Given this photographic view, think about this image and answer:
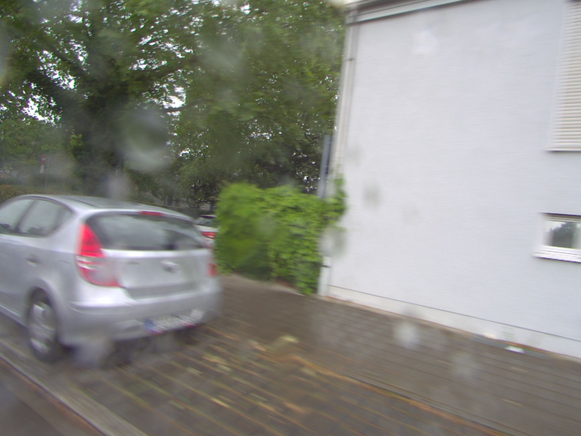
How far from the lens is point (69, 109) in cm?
1396

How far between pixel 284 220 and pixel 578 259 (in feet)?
16.7

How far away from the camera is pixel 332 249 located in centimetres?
724

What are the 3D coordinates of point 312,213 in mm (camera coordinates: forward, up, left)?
(7394, 87, -449)

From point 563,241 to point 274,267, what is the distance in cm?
530

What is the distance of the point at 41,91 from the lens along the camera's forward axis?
1375 centimetres

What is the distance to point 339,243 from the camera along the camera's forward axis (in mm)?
7182

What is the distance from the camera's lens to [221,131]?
10840mm

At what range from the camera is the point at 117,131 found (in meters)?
14.1

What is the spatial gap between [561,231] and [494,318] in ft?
5.33

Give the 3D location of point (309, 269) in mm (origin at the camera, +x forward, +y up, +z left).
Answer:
(7244, -997, -390)

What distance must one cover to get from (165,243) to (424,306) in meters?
4.56

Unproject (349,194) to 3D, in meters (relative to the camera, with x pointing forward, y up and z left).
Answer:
(7.12, 0.44, -1.19)

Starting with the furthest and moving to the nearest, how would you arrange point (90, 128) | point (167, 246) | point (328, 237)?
point (90, 128), point (328, 237), point (167, 246)

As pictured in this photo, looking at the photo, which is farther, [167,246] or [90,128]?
[90,128]

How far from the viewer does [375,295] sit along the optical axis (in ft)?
21.8

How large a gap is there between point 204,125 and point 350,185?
166 inches

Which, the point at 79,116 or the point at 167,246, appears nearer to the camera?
the point at 167,246

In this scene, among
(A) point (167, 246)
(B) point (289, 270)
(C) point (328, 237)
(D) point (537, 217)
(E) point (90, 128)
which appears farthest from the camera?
(E) point (90, 128)

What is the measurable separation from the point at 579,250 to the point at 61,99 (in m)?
16.2

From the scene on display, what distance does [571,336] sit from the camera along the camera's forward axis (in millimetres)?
4940

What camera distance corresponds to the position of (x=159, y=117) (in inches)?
372

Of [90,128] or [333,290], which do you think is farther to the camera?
[90,128]
